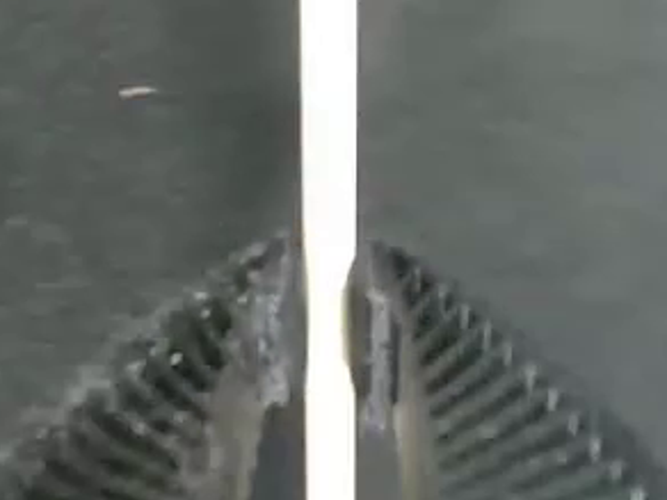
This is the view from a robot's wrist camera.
Question: Guess how far point x=69, y=316 is from the lens. A rough figure will do.
Answer: 17 cm

Question: Guess how far point x=126, y=186 is from the lens. A rough figure will do.
Answer: 17 cm

Question: Guess how far point x=437, y=218 is from the lens. A rough figure will do.
Answer: 17 cm

Question: Guess how far point x=21, y=151 is from the lens. A rough figure will do.
Answer: 16 cm

